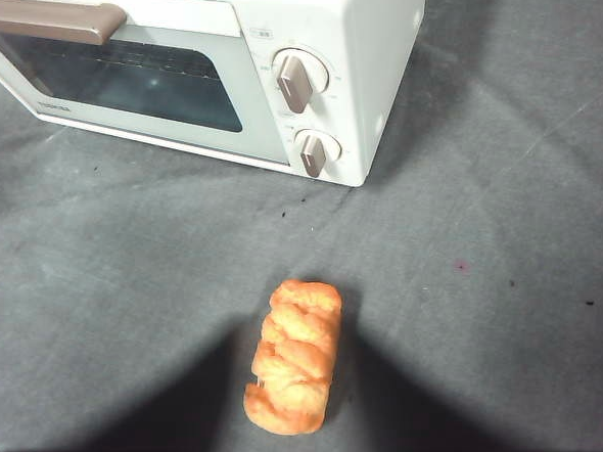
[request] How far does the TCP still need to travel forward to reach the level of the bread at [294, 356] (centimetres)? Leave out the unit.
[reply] 15.8
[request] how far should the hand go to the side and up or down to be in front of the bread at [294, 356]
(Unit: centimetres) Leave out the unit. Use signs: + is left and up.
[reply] -0.3, -13.5
